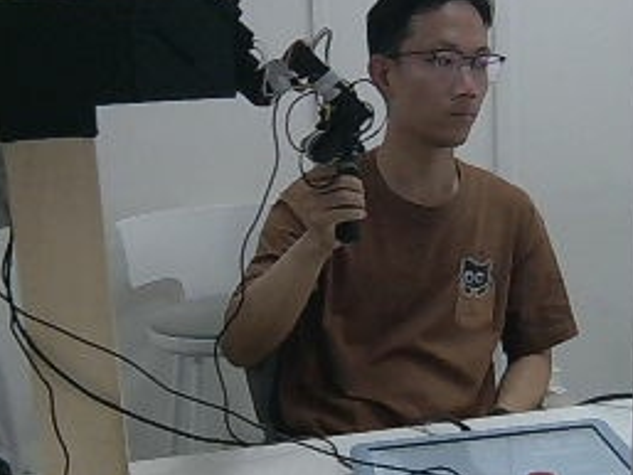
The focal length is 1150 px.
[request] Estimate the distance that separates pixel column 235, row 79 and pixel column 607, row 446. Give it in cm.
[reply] roughly 56.6 cm
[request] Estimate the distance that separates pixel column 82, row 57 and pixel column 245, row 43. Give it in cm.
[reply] roughly 17.2 cm
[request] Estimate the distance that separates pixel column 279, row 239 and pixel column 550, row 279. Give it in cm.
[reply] roughly 43.0 cm
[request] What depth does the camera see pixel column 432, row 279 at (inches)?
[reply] roughly 65.7 in
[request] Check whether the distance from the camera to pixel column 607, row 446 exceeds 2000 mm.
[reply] nope
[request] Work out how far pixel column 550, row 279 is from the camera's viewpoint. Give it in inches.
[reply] roughly 68.8 in
